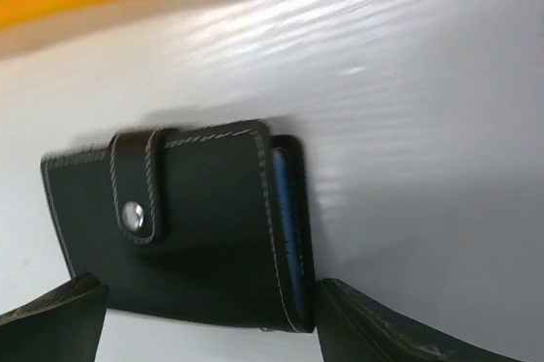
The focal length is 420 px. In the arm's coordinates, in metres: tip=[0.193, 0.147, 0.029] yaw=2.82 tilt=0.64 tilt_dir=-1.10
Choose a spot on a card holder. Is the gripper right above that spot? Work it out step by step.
Card holder: at (177, 203)
Spot straight below the gripper: (214, 276)
Error right in the picture ≈ -0.014 m
Error up in the picture ≈ 0.026 m
Picture right, in the arm's axes = (cos(yaw), sin(yaw)) = (cos(2.82), sin(2.82)) = (-0.949, 0.316)
Picture up, in the arm's axes = (-sin(yaw), cos(yaw)) = (-0.316, -0.949)
Move = error right · picture right + error up · picture up = -0.014 · (-0.949, 0.316) + 0.026 · (-0.316, -0.949) = (0.005, -0.029) m
Target = tip + move = (0.193, 0.147) + (0.005, -0.029) = (0.198, 0.118) m
Distance to move = √(0.005² + (-0.029)²) = 0.029 m
Lined up (within 0.02 m)? 0.029 ≥ 0.02, so no
